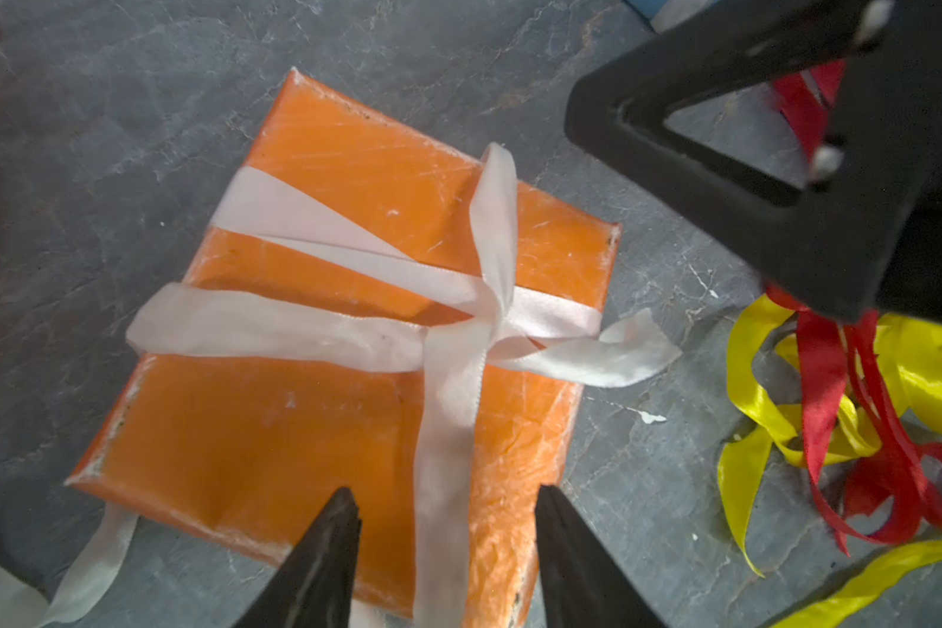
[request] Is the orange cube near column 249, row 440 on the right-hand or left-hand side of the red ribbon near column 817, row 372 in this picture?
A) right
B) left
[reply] B
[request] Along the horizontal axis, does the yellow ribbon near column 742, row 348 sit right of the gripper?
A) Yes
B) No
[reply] A
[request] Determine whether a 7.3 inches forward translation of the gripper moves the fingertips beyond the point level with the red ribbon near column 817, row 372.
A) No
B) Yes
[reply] B
